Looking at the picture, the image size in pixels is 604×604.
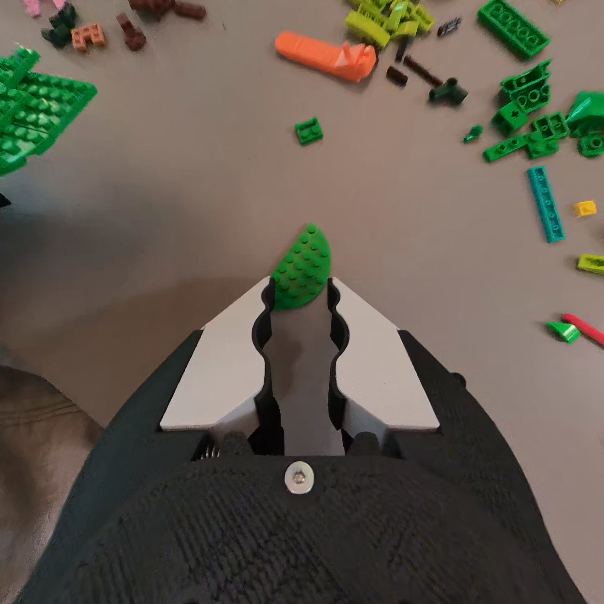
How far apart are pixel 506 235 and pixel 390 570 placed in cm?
18.3

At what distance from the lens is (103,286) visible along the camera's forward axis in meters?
0.18

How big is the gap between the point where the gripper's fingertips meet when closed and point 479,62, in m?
0.19

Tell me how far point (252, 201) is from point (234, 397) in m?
0.14

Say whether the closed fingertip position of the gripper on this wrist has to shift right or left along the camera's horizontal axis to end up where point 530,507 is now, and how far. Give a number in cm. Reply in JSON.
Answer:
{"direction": "right", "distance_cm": 4.5}

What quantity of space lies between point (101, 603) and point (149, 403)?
3.8cm

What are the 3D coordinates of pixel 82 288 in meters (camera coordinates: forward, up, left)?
(0.181, 0.009, 0.156)

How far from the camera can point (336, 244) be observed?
0.548 feet

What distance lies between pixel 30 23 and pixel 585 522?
524mm

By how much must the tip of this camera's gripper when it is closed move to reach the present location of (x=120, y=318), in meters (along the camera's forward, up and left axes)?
(0.022, -0.025, 0.125)

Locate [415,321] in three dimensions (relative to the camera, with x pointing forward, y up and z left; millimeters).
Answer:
(157, -12, -70)

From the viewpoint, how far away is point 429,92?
0.17 m

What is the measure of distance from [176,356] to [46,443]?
25.7 cm

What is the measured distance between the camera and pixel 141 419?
0.212 ft

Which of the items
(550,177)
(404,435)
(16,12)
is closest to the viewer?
(404,435)

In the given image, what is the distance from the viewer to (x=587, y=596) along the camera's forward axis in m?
0.13

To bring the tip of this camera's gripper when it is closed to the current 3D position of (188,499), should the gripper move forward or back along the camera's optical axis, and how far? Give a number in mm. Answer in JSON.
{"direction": "back", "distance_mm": 106}

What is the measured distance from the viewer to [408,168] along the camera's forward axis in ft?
0.55

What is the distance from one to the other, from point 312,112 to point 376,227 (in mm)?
96

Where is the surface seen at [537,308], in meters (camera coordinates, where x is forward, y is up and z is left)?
(0.151, -0.004, -0.140)

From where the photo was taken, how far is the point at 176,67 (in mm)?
194

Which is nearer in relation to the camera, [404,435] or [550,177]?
[404,435]

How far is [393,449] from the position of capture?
0.06 metres

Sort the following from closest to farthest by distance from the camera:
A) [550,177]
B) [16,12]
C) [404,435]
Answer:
[404,435], [550,177], [16,12]

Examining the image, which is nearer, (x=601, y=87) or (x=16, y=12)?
(x=601, y=87)

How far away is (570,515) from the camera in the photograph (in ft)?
0.45
